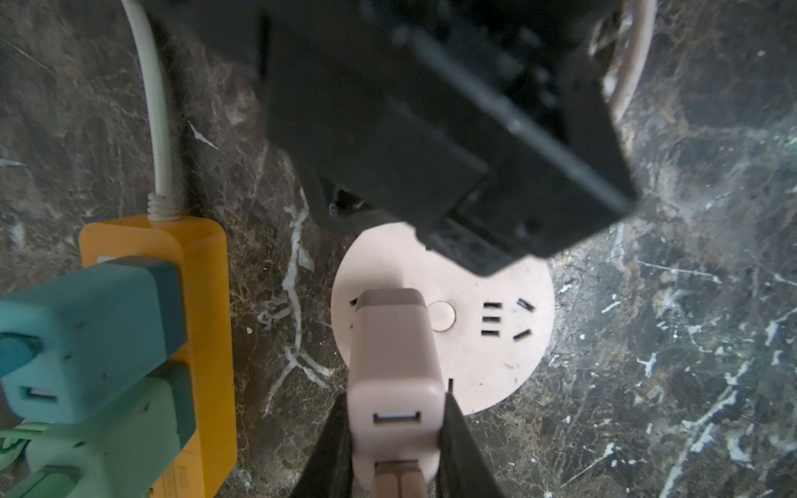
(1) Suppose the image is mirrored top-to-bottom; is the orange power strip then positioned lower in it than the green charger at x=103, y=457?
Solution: yes
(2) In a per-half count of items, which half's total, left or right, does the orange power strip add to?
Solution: left
